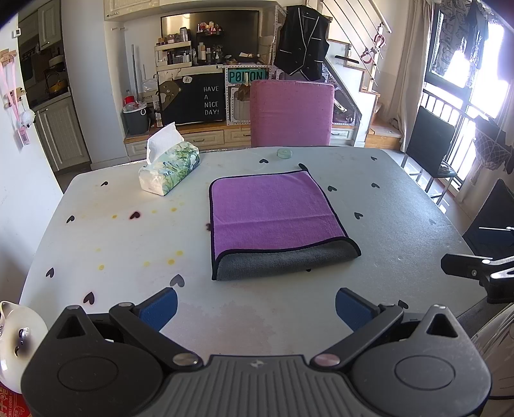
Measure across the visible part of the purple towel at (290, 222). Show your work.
Real size ≈ 29.1 cm
Edges: (211, 230), (337, 218)
Apparent size = sqrt((337 - 211)^2 + (230 - 218)^2) = 127 px
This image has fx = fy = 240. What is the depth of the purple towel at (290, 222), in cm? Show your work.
Depth = focal length * real size / apparent size = 240 * 29.1 / 127 = 55.0 cm
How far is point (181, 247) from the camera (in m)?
0.47
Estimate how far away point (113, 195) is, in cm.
58.7
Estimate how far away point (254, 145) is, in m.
2.01
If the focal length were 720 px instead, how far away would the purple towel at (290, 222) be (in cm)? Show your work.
Depth = focal length * real size / apparent size = 720 * 29.1 / 127 = 165.0 cm
